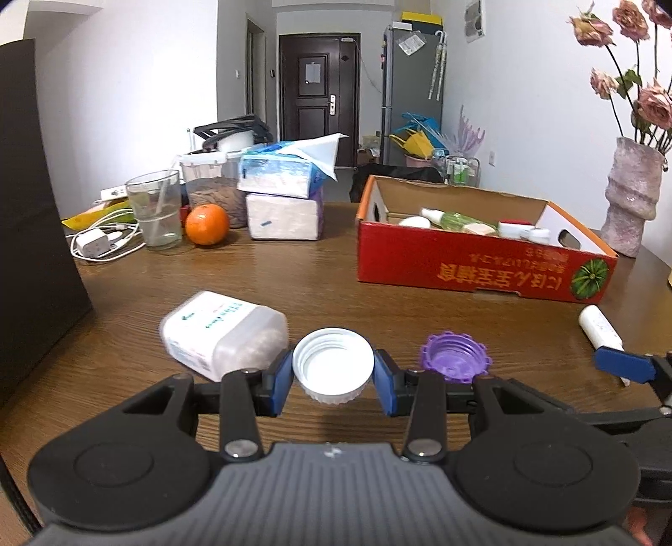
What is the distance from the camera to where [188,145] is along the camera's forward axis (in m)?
2.36

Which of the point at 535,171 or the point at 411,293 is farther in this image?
the point at 535,171

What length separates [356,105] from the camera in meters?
4.08

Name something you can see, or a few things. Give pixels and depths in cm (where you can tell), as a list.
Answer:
- black panel (34, 210)
- wooden table (294, 277): 35.2 cm
- clear pill jar (223, 334)
- glass (156, 214)
- purple cap (456, 361): 21.8 cm
- white bottle cap (333, 370): 14.5 cm

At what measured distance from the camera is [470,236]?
29.0 cm

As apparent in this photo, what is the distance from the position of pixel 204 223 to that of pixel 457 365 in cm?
35.7

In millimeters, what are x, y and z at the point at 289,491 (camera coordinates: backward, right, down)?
(-47, -8, 38)

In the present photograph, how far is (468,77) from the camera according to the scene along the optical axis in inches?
72.60

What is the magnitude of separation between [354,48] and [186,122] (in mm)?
2859

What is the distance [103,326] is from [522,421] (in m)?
0.35

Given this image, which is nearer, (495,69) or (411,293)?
(411,293)

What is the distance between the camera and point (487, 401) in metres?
0.08

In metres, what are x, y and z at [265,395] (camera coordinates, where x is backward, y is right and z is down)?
(-0.100, -0.023, 0.039)

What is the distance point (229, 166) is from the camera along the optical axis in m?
0.42

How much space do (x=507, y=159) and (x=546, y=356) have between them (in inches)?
64.02

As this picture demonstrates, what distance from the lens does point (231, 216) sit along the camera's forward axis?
468 millimetres

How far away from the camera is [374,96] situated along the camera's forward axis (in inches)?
157.29

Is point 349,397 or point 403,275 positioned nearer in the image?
point 349,397
